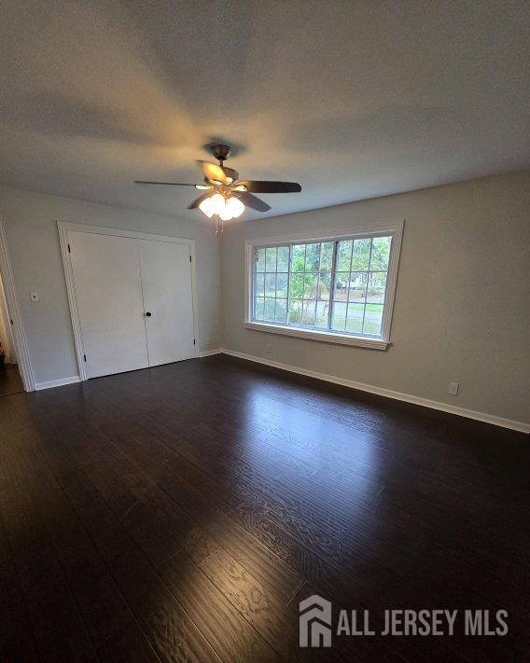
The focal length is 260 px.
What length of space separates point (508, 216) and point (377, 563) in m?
2.91

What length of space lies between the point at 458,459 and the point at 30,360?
4589 mm

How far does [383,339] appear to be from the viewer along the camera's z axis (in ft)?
10.4

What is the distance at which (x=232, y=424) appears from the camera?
2.53 meters

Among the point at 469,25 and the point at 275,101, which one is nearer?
the point at 469,25

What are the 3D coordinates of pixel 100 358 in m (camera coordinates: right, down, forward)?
(-2.33, 0.38, 3.65)

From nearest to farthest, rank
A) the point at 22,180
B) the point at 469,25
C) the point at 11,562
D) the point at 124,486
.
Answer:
the point at 469,25 < the point at 11,562 < the point at 124,486 < the point at 22,180

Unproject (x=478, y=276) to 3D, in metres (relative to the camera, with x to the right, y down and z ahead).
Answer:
(2.07, -0.53, 2.51)

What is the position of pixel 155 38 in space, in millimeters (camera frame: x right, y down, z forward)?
(-460, -1229, 1083)

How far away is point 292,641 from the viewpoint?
3.32ft

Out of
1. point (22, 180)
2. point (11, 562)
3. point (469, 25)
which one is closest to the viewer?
point (469, 25)

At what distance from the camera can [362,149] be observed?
1.95 metres

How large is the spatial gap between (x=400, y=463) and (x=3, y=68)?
3.33m

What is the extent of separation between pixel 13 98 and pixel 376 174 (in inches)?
102

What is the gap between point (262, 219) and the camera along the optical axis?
4.06 metres

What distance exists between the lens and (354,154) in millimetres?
2020

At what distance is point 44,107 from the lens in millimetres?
1502

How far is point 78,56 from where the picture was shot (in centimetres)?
117

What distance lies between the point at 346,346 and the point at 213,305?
257 cm

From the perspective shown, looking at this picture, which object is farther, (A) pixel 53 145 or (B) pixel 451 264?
(B) pixel 451 264

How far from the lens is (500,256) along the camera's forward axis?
93.8 inches

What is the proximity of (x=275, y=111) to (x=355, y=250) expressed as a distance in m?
2.15

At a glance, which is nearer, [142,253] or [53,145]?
[53,145]
